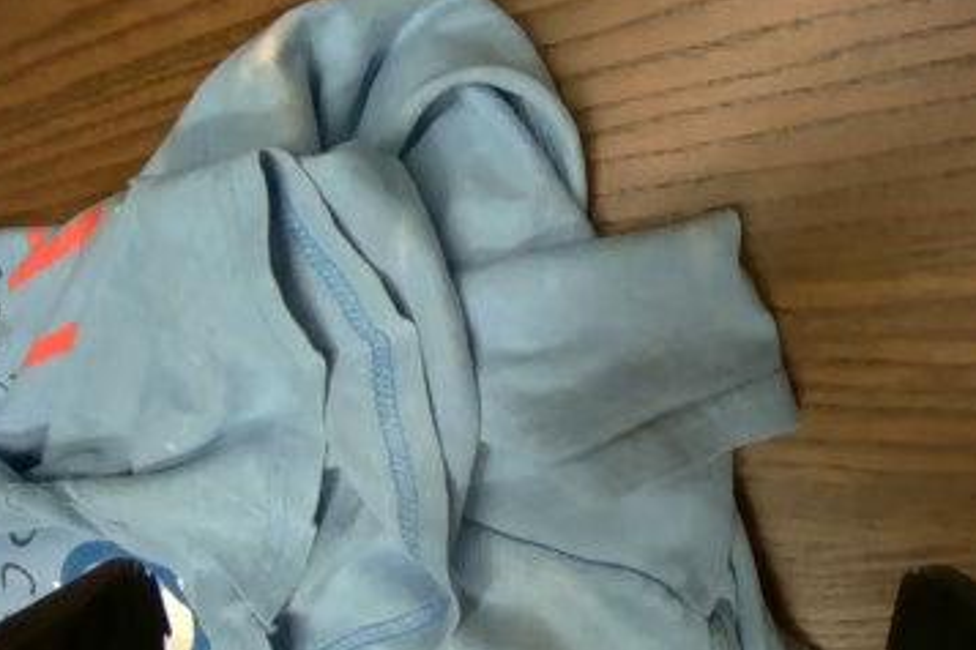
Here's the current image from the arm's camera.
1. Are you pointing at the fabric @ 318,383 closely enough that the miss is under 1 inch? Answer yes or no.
no
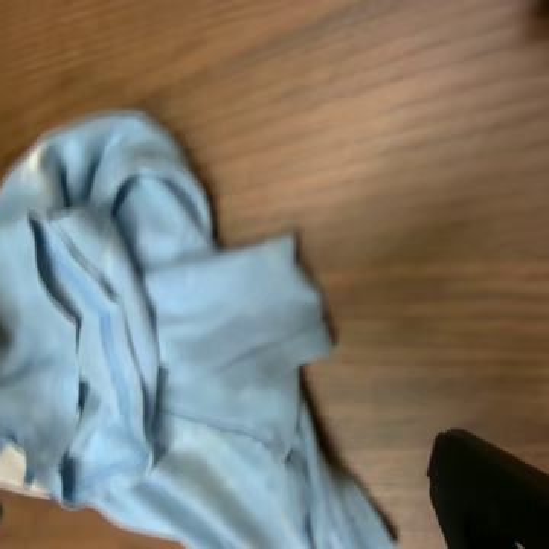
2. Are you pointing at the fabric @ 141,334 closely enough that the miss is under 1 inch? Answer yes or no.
no
